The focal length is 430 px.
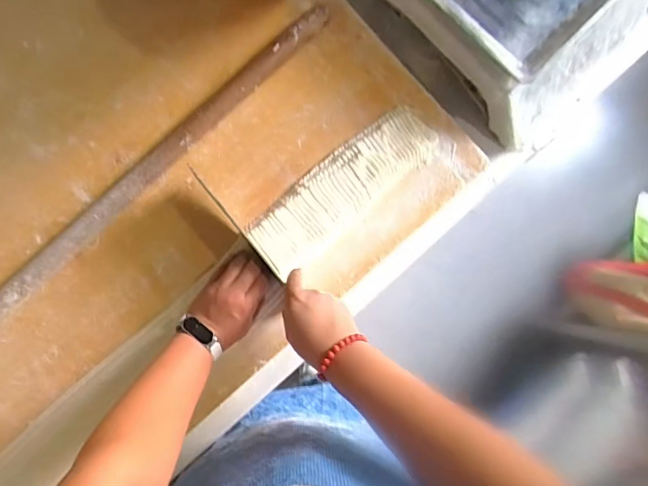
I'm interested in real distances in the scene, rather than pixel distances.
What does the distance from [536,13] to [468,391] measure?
1.24 m

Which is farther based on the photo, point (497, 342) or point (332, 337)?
point (497, 342)

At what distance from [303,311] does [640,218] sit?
1213 mm

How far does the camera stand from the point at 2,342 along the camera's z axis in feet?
1.76

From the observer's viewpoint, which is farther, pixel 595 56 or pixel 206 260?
pixel 595 56

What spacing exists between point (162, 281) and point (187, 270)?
0.04 metres

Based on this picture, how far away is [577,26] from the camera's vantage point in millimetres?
591

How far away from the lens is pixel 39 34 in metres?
0.57

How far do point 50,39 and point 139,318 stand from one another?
423 millimetres

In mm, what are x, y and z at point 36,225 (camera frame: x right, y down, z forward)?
(-403, -24, 550)

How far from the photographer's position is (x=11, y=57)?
0.56m

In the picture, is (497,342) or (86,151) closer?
(86,151)

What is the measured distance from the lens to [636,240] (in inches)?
50.61

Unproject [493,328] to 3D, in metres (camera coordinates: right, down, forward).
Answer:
(0.556, 0.288, 1.518)

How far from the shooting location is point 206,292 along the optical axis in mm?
516

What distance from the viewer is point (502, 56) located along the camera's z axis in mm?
556

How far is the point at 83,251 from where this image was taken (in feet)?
1.77

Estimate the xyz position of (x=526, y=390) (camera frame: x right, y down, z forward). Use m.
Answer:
(0.552, 0.410, 1.272)

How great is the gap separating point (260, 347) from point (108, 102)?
41.3 cm

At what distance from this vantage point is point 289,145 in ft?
2.00

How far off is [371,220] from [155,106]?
34.7 cm

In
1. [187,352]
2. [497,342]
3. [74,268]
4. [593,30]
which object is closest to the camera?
[187,352]

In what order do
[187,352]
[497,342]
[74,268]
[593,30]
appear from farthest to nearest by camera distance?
[497,342], [593,30], [74,268], [187,352]
